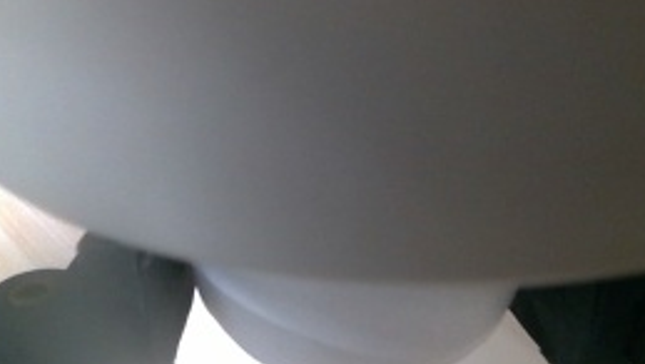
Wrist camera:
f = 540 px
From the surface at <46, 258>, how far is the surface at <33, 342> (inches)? 8.8 inches
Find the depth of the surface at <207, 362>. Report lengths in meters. 0.210 meters
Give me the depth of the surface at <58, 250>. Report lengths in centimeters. 26.0 centimeters
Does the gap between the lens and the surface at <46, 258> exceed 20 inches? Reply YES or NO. NO
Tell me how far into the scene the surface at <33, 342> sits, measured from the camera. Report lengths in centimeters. 5.8 centimeters
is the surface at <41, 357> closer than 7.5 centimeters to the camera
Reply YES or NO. YES
